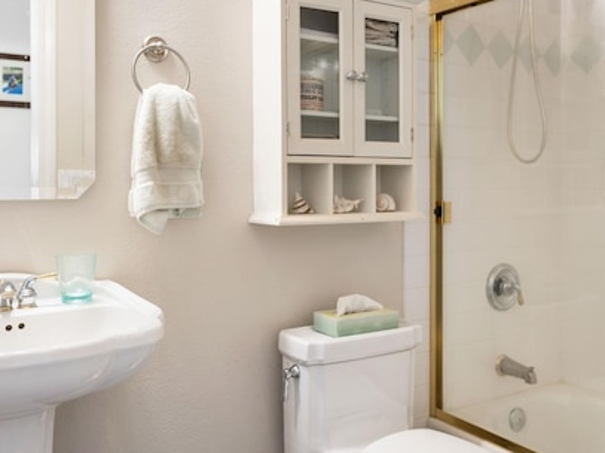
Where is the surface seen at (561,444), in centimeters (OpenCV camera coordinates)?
(80, 67, 199)

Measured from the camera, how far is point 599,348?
6.76 ft

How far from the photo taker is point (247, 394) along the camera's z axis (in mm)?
1913

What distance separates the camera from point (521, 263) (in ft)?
7.24

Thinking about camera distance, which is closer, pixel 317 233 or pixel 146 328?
pixel 146 328

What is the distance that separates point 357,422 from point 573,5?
55.2 inches

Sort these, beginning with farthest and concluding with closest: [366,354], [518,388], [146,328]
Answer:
1. [518,388]
2. [366,354]
3. [146,328]

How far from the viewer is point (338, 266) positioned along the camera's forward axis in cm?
209

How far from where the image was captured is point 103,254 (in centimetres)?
168

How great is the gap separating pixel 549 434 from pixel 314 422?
79 cm

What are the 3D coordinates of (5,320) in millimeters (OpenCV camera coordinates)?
(-653, 205, 1395)

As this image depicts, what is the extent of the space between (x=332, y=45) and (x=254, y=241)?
62cm

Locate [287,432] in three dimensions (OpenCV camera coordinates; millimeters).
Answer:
(-44, 613, 1901)

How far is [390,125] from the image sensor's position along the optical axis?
6.45ft

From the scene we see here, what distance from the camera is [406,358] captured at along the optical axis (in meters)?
1.96

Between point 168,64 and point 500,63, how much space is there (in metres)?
1.14

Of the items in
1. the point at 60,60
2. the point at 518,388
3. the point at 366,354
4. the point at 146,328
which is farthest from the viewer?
the point at 518,388

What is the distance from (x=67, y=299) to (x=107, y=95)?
0.54 m

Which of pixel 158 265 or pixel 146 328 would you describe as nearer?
pixel 146 328

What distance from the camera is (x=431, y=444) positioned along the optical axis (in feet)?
5.56

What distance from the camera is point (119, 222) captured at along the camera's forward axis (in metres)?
1.70

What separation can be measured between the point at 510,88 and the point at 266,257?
40.6 inches

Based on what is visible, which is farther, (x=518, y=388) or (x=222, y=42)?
(x=518, y=388)
